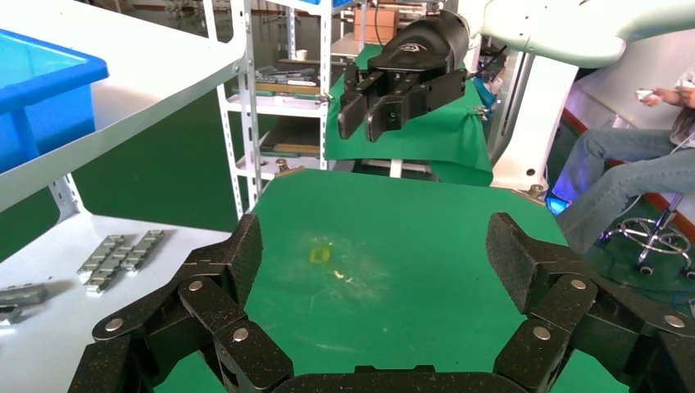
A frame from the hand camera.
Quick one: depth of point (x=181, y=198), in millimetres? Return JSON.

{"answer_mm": 2102}

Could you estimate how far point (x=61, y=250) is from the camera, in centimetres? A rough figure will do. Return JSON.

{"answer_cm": 71}

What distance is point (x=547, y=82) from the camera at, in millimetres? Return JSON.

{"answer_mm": 1771}

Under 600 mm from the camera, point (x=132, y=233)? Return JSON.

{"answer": false}

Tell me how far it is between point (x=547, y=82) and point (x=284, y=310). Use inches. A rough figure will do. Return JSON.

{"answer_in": 72}

